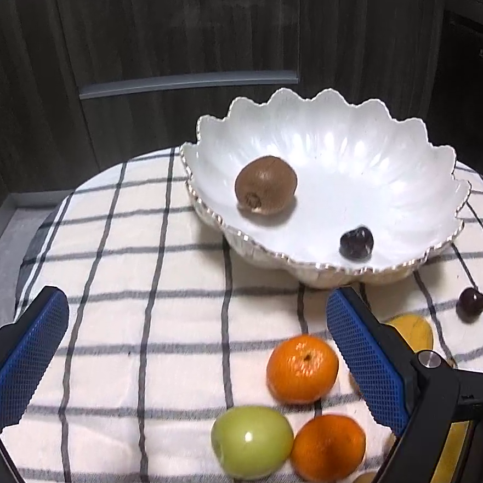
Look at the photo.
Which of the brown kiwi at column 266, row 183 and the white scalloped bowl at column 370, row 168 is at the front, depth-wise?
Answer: the brown kiwi
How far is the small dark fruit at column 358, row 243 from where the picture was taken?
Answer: 26.3 centimetres
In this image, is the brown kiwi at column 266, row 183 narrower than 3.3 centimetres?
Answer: no
